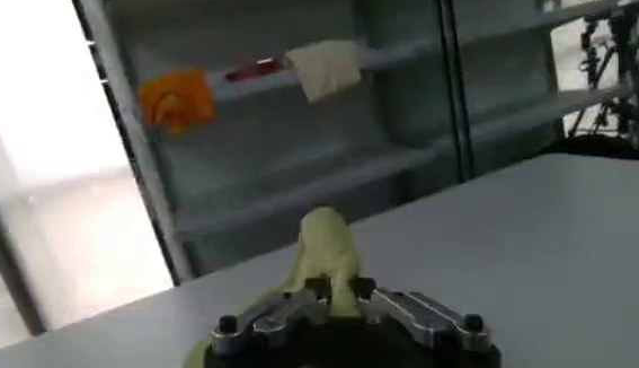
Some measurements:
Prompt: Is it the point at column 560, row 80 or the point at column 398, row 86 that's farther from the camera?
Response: The point at column 560, row 80

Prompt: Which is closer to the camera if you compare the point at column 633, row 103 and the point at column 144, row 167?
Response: The point at column 144, row 167

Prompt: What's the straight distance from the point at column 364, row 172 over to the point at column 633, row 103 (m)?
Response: 1.58 metres

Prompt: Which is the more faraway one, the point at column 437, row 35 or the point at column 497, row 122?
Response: The point at column 497, row 122

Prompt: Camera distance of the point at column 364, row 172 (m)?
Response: 1.24 metres

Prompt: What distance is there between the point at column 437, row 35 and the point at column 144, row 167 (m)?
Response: 0.96 metres

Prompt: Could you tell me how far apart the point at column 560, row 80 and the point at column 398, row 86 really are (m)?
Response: 1.02 metres

